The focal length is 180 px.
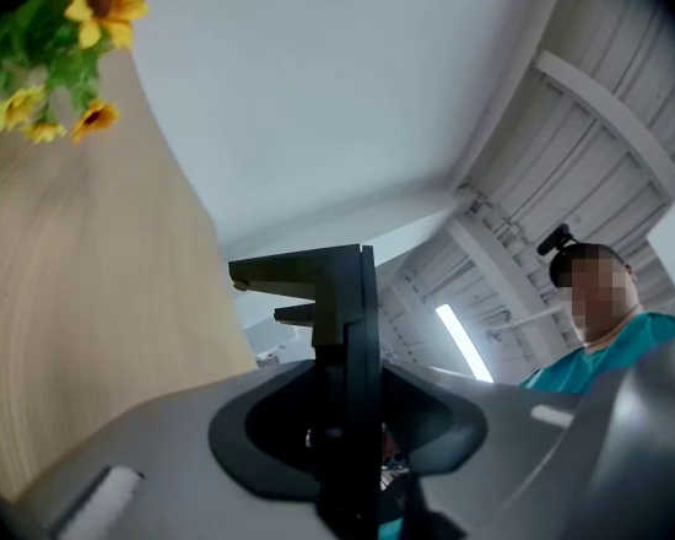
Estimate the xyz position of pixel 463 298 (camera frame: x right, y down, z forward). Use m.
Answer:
(1.780, 0.405, 2.319)

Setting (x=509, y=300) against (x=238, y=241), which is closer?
(x=238, y=241)

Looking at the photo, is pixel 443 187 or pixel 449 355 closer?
pixel 443 187

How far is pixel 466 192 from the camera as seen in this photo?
5.036 feet

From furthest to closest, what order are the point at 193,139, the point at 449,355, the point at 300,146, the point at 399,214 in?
the point at 449,355 → the point at 399,214 → the point at 300,146 → the point at 193,139

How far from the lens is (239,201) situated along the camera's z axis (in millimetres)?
740

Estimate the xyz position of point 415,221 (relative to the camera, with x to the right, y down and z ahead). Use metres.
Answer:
(0.564, -0.353, 1.267)

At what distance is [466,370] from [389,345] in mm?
2419

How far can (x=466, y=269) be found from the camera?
6.867 ft

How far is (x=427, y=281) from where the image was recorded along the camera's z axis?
2.892 m

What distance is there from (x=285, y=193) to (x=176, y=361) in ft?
2.666

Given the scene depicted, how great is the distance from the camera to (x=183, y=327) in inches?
10.10

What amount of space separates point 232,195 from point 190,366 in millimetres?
696

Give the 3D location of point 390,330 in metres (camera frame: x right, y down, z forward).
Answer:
(1.462, 1.665, 4.830)

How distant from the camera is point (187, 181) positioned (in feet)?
1.713

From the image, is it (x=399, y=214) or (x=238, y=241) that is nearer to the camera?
(x=238, y=241)

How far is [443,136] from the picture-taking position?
38.06 inches

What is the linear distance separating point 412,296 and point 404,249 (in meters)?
2.017

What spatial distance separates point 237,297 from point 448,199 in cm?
177.7

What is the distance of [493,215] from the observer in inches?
58.85

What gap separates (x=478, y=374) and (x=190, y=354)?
2693 millimetres

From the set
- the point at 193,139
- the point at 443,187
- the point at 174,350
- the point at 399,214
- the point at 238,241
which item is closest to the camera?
the point at 174,350

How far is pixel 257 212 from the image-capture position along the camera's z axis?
33.27 inches
